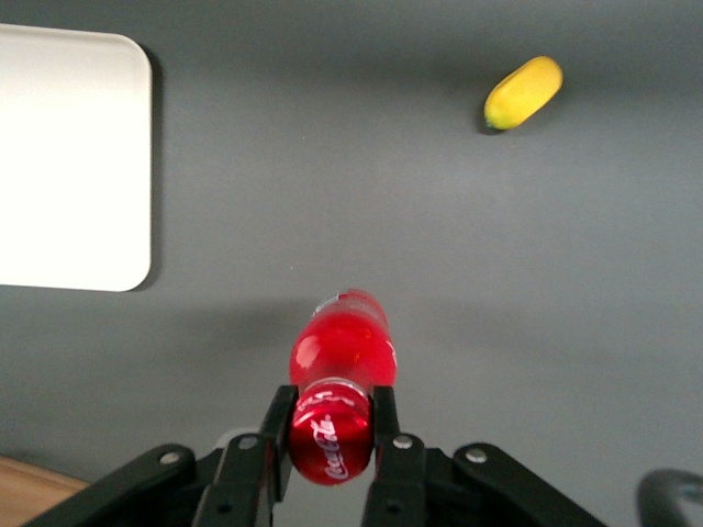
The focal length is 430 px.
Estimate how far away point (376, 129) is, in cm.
45.8
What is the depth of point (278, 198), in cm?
46.3
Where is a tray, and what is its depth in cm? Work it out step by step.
Location: (68, 165)
Endpoints: (77, 32), (77, 289)
Size in the image = 289 - 32 = 257 px
Actual size: about 27.0 cm
Depth = focal length * actual size / size in the image = 430 * 27.0 / 257 = 45.2 cm
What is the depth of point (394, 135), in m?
0.459
